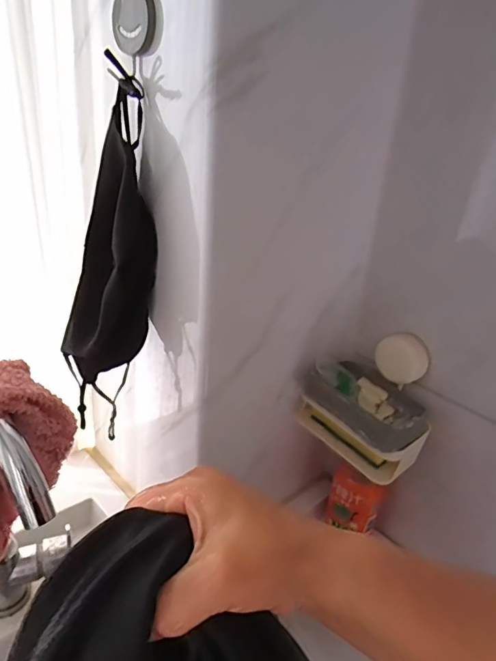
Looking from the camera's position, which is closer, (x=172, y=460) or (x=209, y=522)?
(x=209, y=522)

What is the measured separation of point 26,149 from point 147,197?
0.150 meters

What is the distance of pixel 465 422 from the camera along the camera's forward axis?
0.505 m

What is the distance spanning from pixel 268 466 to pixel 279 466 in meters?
0.017

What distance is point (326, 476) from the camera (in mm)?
667

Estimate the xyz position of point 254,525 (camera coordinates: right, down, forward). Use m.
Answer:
(0.003, 0.095, 0.233)

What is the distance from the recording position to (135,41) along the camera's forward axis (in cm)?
39.7

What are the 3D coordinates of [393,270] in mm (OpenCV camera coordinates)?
(173, -72, 569)

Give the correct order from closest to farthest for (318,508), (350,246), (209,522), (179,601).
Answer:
(179,601)
(209,522)
(350,246)
(318,508)

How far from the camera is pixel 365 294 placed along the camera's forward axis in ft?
1.891

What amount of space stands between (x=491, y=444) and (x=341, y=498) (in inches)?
7.32

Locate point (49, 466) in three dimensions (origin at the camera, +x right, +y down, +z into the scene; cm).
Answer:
(-15.7, 10.7, 37.8)

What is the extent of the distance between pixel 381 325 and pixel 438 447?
0.503 feet

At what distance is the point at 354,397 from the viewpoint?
540mm

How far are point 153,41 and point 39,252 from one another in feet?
0.854

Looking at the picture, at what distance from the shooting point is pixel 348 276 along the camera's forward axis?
562mm

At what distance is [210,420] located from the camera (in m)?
0.479

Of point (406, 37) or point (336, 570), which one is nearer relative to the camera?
point (336, 570)

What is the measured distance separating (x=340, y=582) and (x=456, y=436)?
0.331 meters

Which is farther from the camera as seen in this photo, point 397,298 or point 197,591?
point 397,298

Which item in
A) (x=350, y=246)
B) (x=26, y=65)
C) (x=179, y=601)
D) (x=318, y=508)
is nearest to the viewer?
(x=179, y=601)

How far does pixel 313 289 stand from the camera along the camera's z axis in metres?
0.544

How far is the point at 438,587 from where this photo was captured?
0.257m
